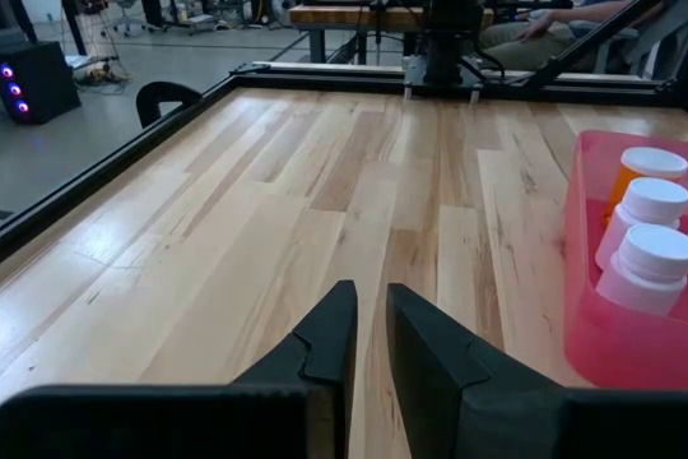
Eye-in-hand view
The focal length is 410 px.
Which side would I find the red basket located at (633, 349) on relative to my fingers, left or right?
I'm going with right.
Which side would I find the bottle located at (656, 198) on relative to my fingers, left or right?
I'm going with right.
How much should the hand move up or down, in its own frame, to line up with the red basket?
Nudge it 77 millimetres down.
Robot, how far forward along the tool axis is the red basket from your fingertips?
The red basket is 87 millimetres ahead.
